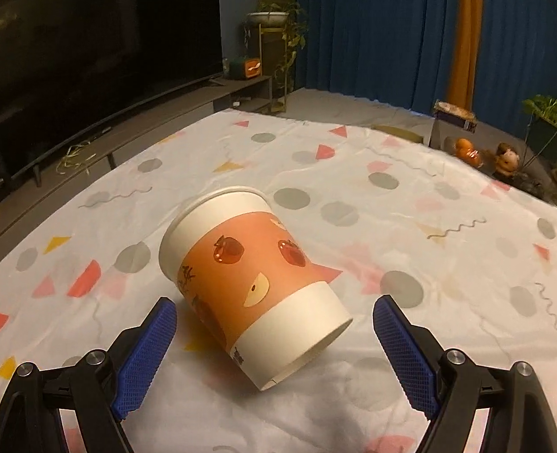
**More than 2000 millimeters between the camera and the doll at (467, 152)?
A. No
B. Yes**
A.

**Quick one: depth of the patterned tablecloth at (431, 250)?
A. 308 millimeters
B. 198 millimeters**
B.

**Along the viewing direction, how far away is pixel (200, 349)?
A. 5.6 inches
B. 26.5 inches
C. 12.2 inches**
A.

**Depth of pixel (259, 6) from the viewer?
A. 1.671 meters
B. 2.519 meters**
A.

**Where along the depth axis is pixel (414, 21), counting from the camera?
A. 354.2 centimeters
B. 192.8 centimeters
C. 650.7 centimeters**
B.

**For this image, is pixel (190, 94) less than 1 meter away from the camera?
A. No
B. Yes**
A.

